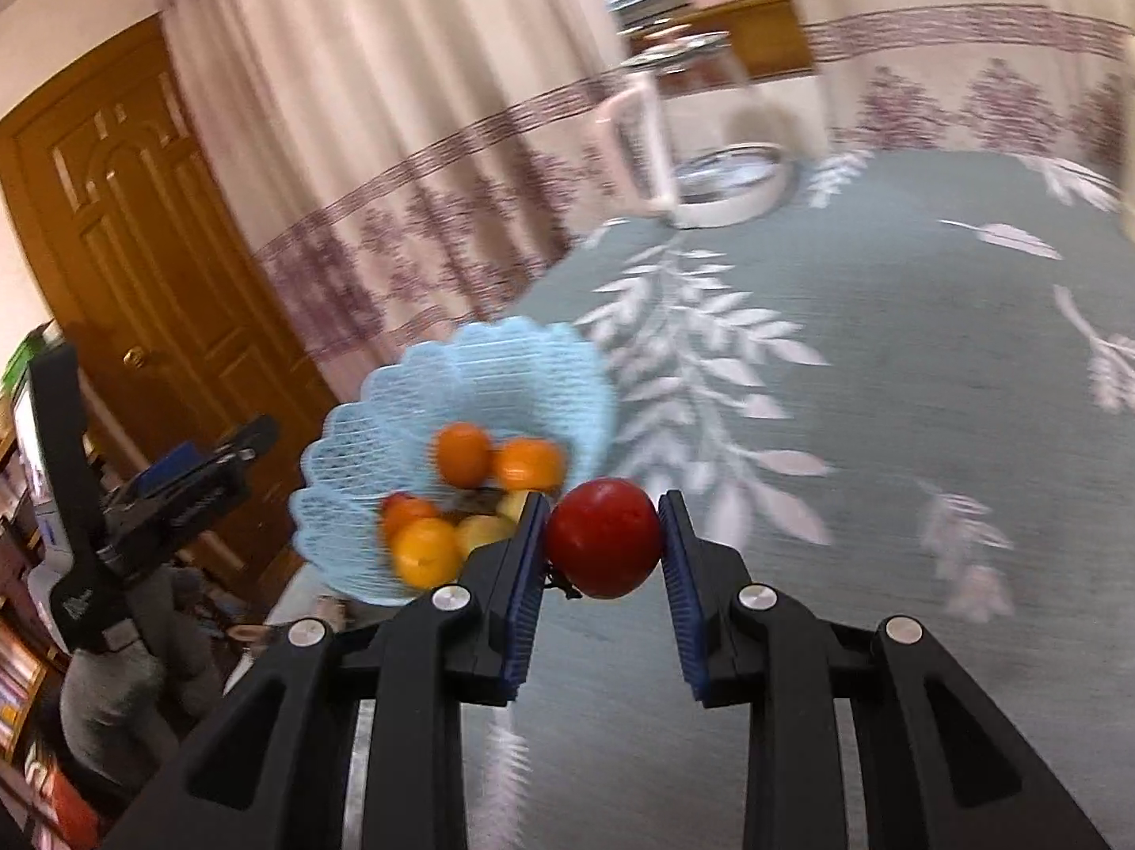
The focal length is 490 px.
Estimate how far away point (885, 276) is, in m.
0.308
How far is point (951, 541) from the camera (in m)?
0.164
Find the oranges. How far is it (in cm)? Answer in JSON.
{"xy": [462, 453], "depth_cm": 26.4}
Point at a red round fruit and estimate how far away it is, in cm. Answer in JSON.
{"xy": [603, 535], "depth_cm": 10.4}
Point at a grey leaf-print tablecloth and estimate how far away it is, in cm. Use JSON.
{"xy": [885, 413], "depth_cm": 23.0}
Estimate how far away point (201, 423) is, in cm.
129.6
